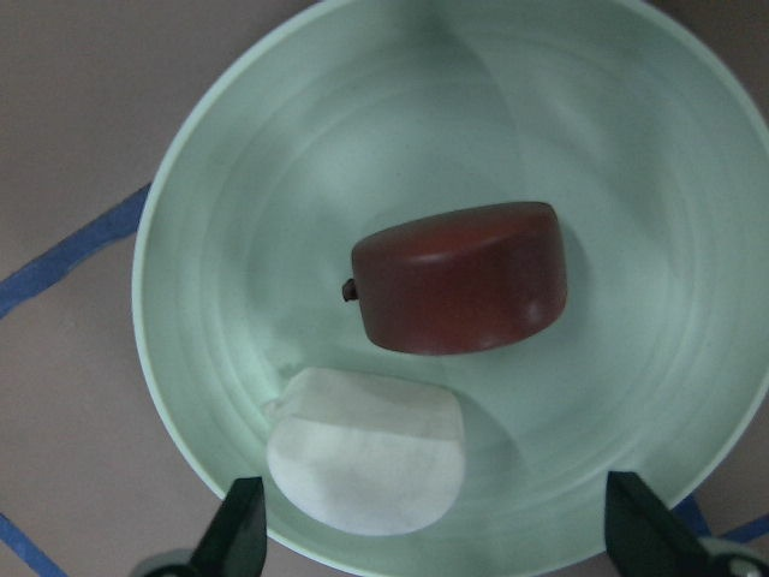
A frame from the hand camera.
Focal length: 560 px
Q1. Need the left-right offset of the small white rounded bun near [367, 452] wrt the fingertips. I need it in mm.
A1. 19 mm left

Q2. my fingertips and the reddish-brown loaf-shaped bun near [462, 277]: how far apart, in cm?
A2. 6.4 cm

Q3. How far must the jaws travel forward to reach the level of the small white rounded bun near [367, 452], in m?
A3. 0.009 m

